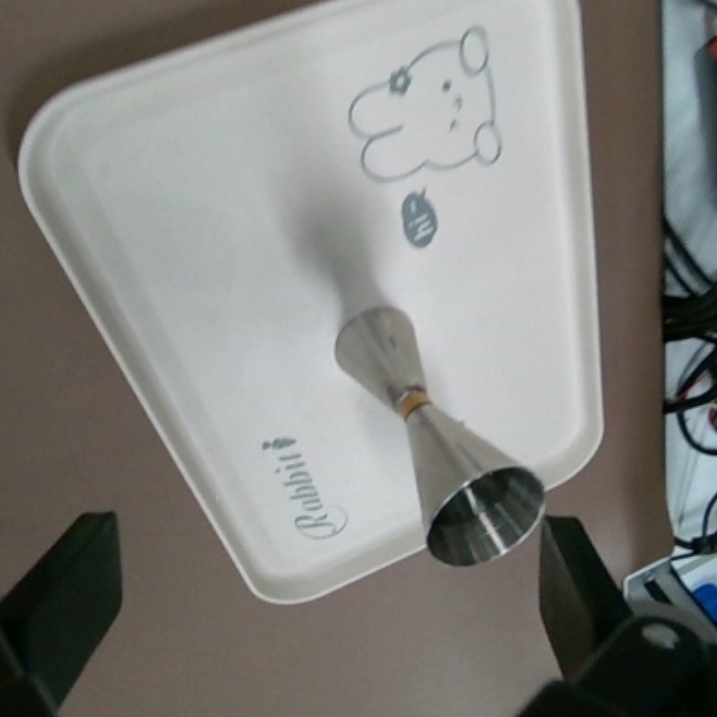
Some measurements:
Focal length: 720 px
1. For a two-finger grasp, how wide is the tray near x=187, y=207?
around 22.2 cm
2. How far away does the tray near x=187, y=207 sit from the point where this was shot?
around 27.9 cm
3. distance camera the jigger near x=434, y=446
around 26.2 cm
